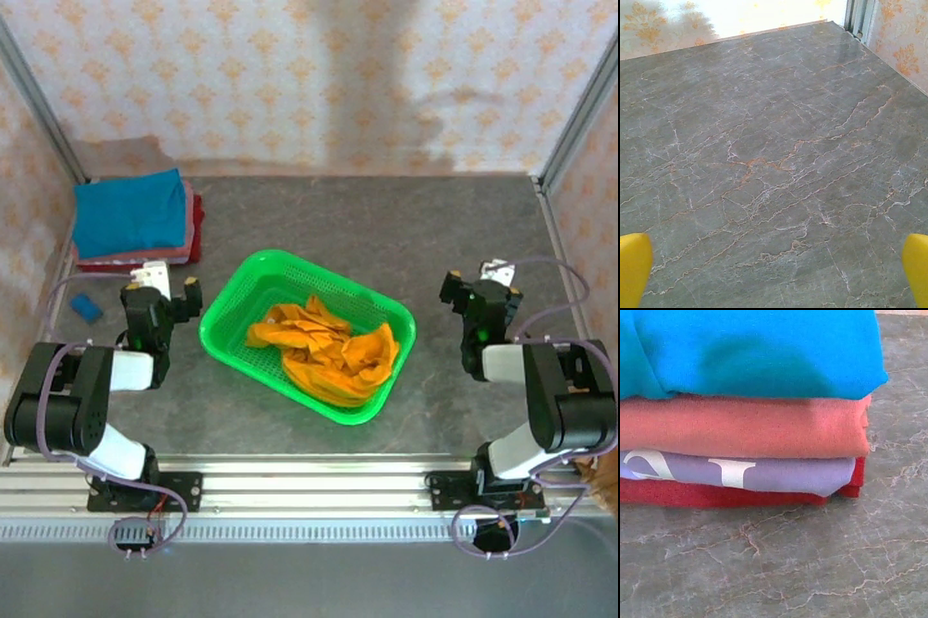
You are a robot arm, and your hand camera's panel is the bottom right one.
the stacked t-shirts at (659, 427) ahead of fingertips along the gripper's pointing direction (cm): 8
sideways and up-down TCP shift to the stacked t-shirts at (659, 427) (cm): 5 left, then 2 up
